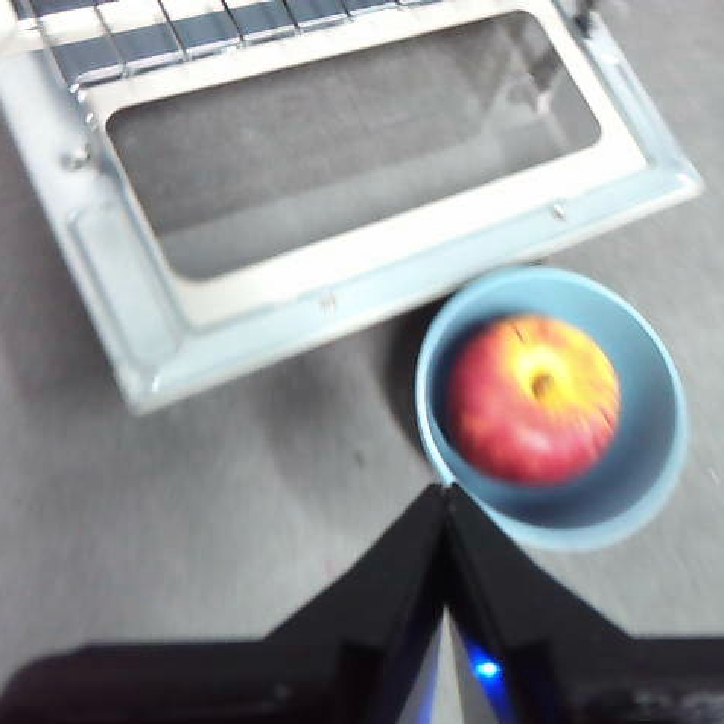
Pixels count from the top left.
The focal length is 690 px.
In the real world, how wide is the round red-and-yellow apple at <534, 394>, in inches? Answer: Maybe 2.8 in.
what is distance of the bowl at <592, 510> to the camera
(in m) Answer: Somewhere near 0.290 m.
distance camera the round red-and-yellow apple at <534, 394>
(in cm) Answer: 27.3 cm or so.
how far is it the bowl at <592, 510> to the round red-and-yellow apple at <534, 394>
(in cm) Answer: Around 5.8 cm, point to point.
